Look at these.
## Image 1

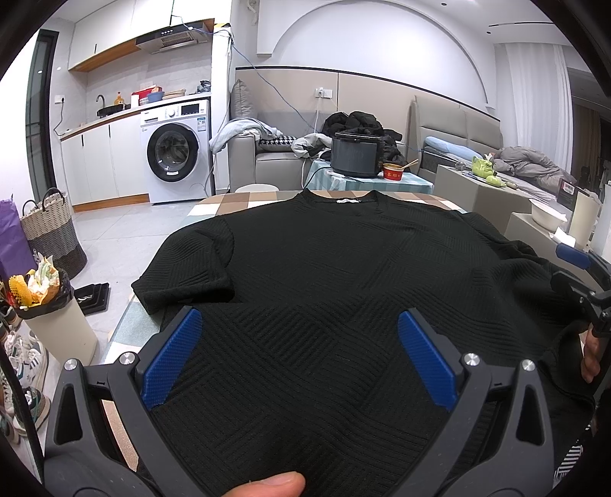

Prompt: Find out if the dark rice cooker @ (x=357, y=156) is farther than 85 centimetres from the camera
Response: Yes.

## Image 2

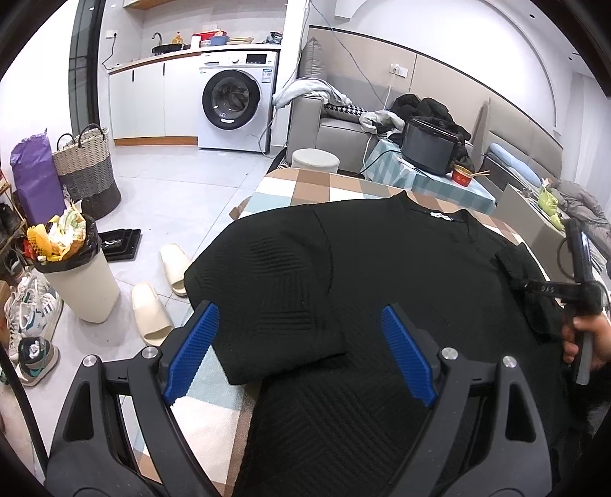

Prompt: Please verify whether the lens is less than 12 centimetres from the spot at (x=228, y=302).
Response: No.

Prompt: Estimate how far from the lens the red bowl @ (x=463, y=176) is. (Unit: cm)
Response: About 91.0 centimetres.

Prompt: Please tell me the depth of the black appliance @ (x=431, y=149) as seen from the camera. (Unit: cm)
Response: About 89.2 centimetres.

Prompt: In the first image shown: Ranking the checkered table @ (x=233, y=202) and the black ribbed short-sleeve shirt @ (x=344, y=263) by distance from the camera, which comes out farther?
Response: The checkered table.

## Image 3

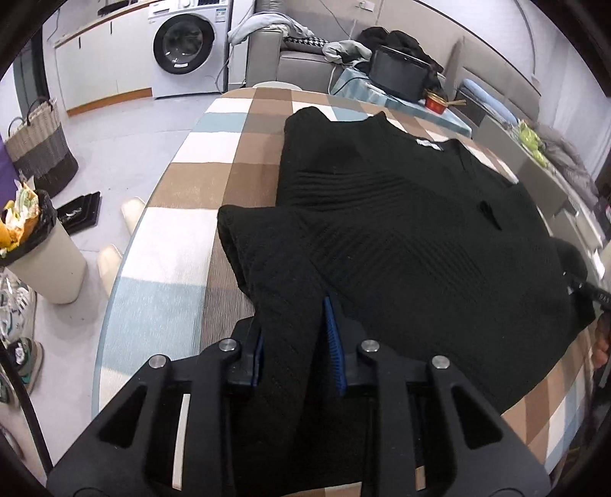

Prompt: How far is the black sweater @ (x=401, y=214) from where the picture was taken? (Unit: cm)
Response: About 18.5 centimetres.

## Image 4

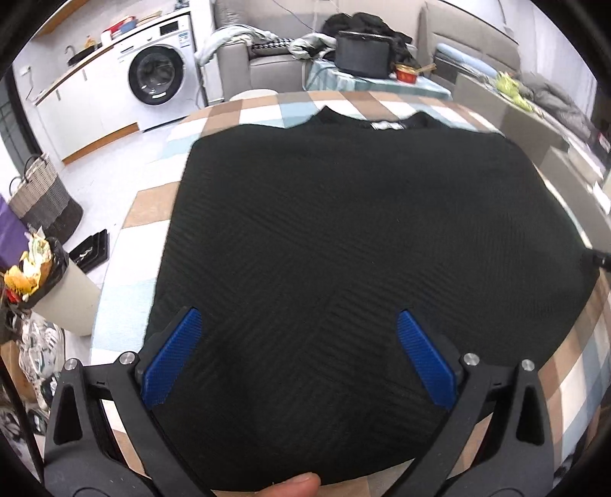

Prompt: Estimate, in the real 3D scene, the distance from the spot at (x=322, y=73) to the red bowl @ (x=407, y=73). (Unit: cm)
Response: About 44.5 centimetres.

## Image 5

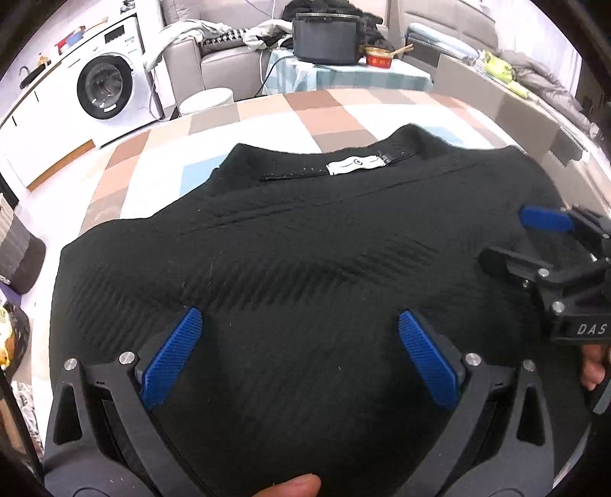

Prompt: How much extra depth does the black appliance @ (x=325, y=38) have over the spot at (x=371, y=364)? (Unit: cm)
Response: About 51.6 centimetres.

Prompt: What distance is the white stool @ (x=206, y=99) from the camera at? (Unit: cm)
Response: About 97.4 centimetres.

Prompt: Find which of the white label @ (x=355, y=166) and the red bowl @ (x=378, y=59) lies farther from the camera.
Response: The red bowl.

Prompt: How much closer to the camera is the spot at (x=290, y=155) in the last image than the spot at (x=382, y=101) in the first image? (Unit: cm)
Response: 198.8 centimetres.

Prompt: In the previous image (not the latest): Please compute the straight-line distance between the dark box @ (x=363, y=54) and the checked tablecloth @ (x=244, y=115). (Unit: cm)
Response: About 79.7 centimetres.

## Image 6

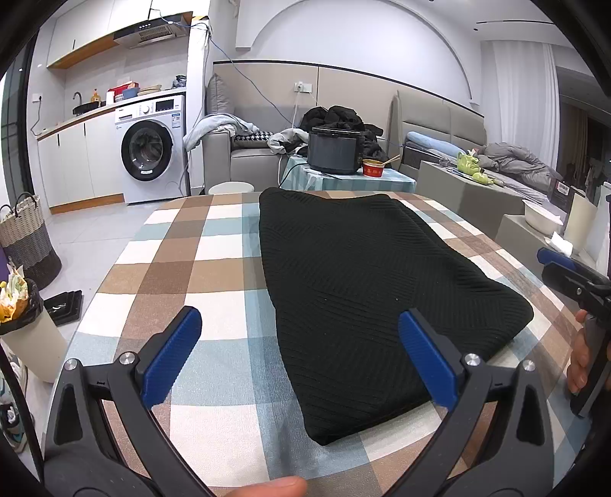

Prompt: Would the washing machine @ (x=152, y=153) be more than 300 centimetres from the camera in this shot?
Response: No.

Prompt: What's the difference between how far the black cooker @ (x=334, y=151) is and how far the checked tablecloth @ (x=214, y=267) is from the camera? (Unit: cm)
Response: About 77.3 centimetres.

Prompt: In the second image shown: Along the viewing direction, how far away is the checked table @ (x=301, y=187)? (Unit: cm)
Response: About 42.7 centimetres.

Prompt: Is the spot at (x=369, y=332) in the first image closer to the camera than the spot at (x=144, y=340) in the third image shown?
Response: No.

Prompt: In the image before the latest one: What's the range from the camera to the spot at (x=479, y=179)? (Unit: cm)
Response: About 17.4 centimetres.

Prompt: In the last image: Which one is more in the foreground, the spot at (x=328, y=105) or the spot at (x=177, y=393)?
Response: The spot at (x=177, y=393).

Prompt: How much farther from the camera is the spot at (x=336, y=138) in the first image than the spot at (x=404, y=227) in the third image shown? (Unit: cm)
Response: 96.2 centimetres.

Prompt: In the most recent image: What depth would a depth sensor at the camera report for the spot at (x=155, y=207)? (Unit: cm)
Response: About 160.9 centimetres.

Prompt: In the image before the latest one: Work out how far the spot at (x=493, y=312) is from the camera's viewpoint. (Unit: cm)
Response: About 10.2 centimetres.

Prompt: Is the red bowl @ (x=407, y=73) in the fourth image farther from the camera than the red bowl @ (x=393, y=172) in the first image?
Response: No.

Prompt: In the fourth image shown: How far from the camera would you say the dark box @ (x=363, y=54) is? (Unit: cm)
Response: About 75.4 centimetres.

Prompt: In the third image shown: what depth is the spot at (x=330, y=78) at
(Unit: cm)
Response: About 122.3 centimetres.

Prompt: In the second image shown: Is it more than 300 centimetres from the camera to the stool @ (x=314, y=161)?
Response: No.

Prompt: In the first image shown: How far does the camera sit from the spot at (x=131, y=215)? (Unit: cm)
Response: About 163.2 centimetres.

